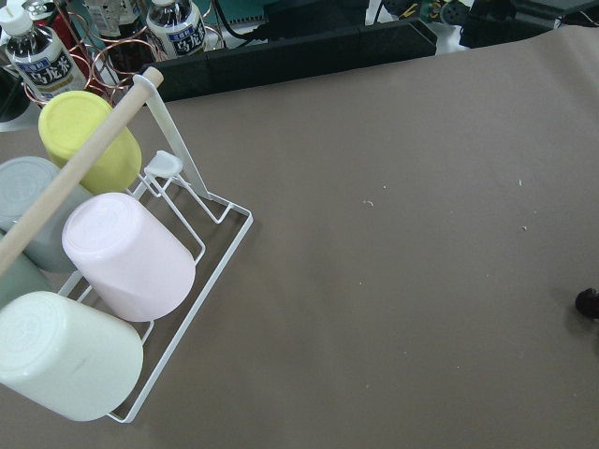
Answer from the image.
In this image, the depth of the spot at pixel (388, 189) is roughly 47.5 cm.
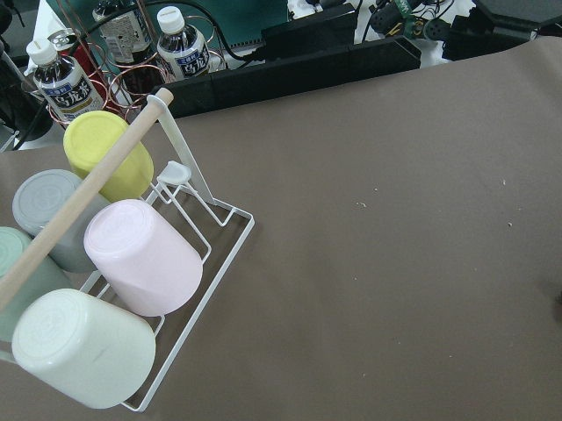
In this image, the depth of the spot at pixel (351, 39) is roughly 73.3 cm.
